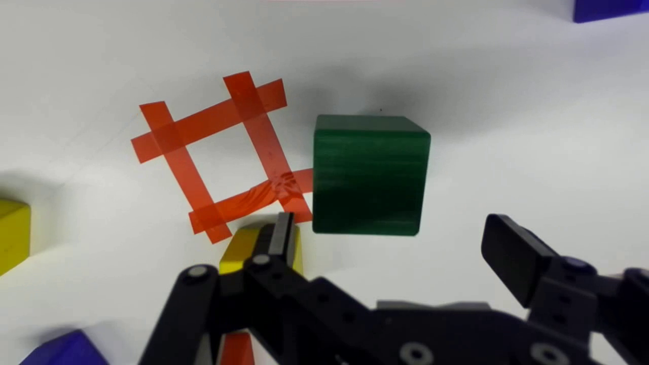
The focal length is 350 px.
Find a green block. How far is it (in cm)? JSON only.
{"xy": [370, 148], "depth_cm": 15.5}
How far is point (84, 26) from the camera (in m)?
0.225
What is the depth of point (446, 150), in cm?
24.8
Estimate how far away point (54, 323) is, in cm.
30.1
